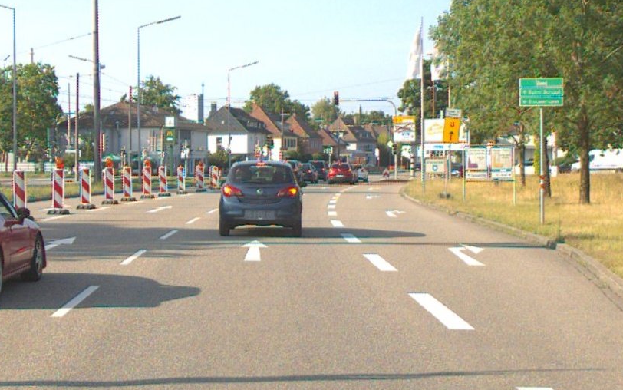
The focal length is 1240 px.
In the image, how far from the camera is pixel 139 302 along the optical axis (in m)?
13.2

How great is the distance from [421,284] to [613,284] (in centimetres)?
260

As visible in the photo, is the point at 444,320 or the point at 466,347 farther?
the point at 444,320

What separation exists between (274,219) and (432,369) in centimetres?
1486

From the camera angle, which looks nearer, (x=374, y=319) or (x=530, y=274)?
(x=374, y=319)

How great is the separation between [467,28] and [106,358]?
1307 inches

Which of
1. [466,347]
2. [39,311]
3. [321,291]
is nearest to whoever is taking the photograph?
[466,347]

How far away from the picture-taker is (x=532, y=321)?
12118mm

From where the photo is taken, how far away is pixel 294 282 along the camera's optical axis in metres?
15.5

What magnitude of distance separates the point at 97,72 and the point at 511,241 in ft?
136

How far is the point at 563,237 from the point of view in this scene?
77.2 ft

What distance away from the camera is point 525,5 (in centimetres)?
3938

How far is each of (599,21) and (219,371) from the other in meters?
34.8

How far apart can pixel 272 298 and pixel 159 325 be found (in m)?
2.49

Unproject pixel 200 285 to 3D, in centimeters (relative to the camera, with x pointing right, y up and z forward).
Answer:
(-136, -105, 1509)

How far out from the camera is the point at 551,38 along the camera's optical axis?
125 ft

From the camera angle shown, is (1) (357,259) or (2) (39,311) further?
(1) (357,259)

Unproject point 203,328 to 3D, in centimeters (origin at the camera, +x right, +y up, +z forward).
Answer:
(-98, -116, 1121)

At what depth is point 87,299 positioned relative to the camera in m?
13.5

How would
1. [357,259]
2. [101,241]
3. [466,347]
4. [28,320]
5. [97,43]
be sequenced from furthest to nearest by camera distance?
[97,43] > [101,241] > [357,259] > [28,320] > [466,347]

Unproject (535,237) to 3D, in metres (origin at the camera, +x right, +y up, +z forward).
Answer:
(4.45, -0.81, 24.86)

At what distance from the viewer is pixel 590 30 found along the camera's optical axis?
136ft

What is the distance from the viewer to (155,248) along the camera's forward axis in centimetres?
2085
